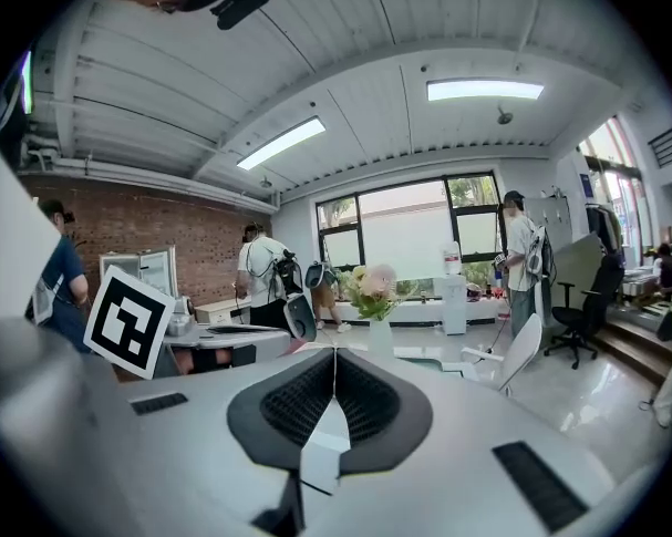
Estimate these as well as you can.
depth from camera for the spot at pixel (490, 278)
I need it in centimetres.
~233.9 centimetres
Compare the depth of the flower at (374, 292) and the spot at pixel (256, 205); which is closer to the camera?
the flower at (374, 292)
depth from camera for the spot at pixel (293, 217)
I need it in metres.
~3.569 metres
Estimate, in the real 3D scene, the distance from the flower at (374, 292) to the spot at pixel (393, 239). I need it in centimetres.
~286.6 centimetres
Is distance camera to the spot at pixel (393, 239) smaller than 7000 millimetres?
yes
